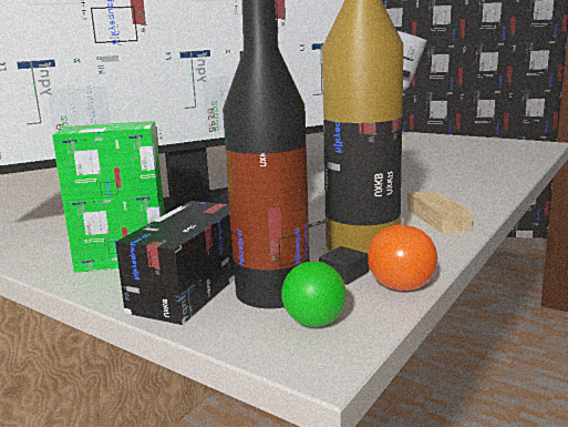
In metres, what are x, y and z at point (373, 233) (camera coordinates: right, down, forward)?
(0.100, 0.022, 0.620)

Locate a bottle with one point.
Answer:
[265,155]

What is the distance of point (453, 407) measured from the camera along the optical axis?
173.9 cm

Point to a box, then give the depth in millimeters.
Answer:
(106,186), 598 millimeters

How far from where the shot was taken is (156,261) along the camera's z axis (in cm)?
49.2

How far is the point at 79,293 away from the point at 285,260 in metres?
0.226

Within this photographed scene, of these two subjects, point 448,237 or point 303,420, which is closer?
point 303,420

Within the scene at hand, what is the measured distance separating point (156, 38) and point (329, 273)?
41.6 cm

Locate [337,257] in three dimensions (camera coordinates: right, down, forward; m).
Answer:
(0.055, 0.046, 0.578)

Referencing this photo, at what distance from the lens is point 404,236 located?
52.8 centimetres

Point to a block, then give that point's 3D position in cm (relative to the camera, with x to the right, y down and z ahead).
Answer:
(440,212), at (19.5, -0.2, 69.6)

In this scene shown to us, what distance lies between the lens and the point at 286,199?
497mm

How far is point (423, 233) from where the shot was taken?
539mm

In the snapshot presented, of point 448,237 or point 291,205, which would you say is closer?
point 291,205

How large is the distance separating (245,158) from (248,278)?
0.118m

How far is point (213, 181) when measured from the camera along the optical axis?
0.980 m

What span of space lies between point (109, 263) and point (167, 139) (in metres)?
0.205

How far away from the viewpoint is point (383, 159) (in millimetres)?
596

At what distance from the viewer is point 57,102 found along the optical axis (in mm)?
676
